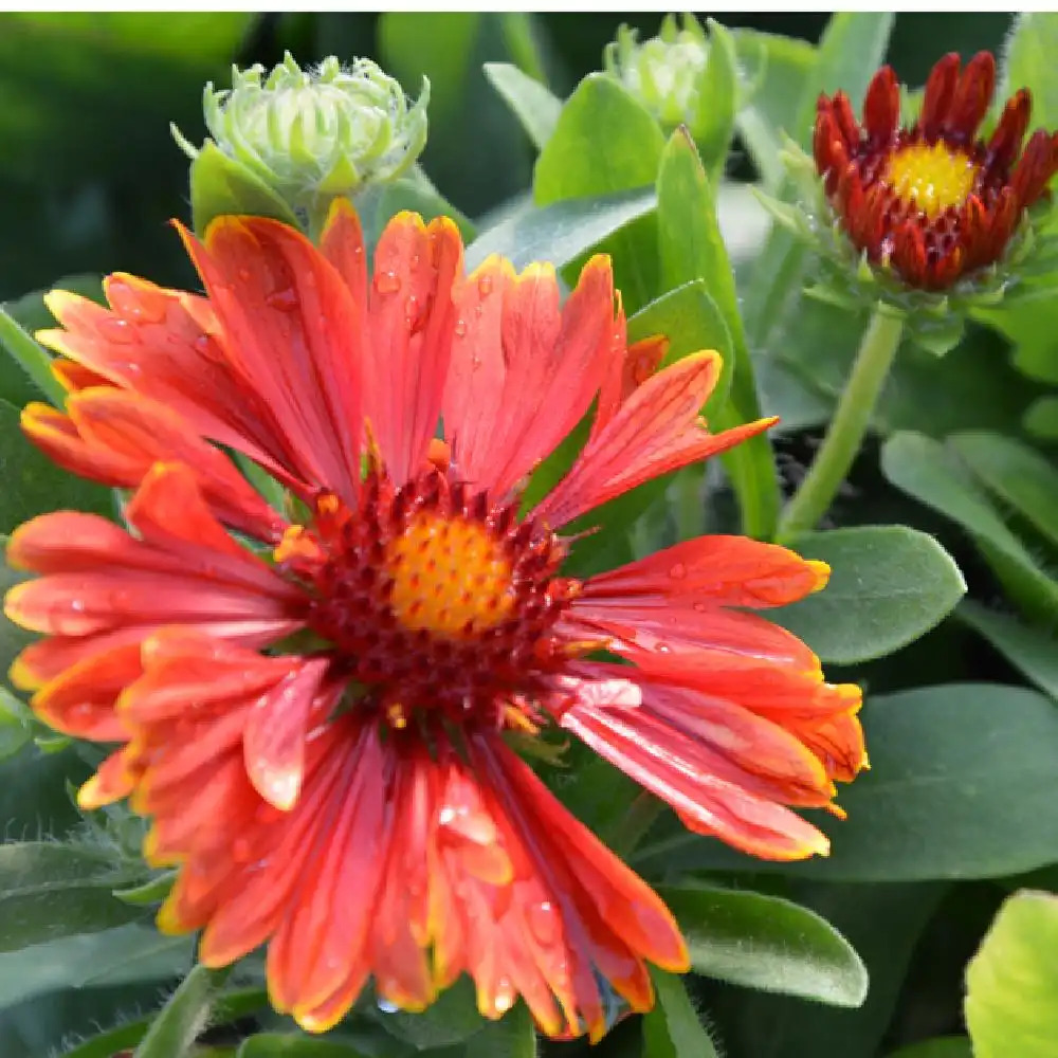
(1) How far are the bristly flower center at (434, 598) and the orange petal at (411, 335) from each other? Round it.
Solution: 0.02m
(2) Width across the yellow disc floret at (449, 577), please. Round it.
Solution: 0.01m
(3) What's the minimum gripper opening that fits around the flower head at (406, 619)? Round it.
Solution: 0.07m
